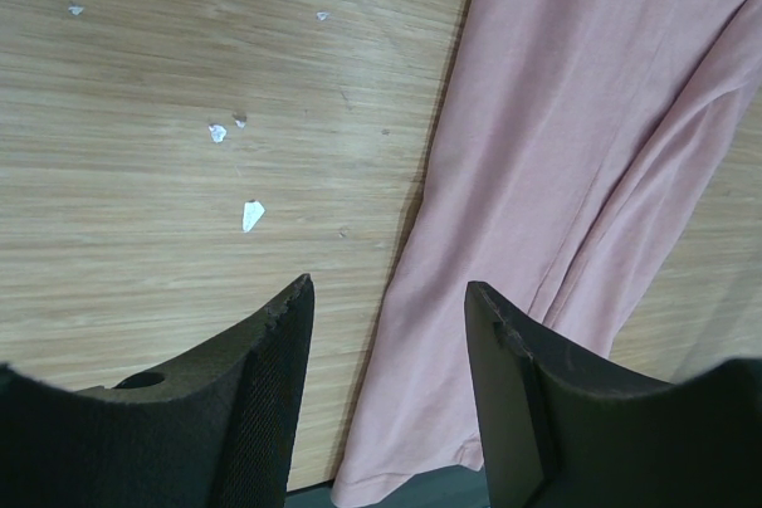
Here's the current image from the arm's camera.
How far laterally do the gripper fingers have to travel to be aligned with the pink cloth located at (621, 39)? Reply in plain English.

Centering the tool tip on the pink cloth calls for a sideways translation of 0.117 metres right.

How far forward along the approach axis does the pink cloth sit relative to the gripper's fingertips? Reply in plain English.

The axial distance from the jaws to the pink cloth is 0.152 metres.

